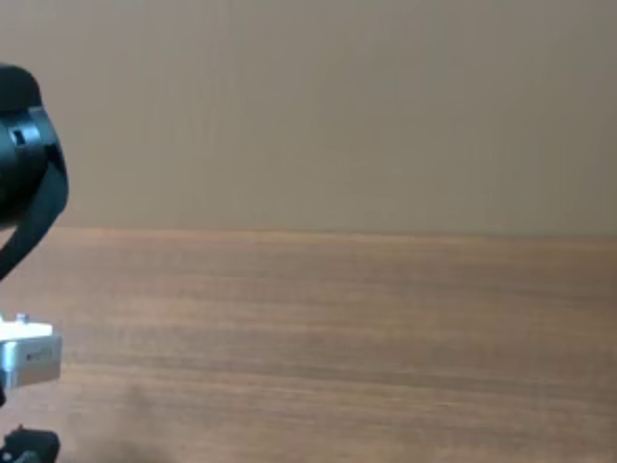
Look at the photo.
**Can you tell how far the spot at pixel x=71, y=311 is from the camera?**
Somewhere near 55.7cm.

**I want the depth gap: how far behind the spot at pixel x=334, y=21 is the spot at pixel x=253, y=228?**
That's about 9.9cm.

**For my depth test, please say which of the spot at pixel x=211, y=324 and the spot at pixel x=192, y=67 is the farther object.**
The more distant is the spot at pixel x=192, y=67.

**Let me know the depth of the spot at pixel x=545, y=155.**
I'd estimate 58.5cm.

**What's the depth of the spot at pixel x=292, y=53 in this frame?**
It's roughly 60.3cm from the lens.

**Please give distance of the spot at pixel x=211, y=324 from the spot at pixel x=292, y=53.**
The distance is about 24.9cm.

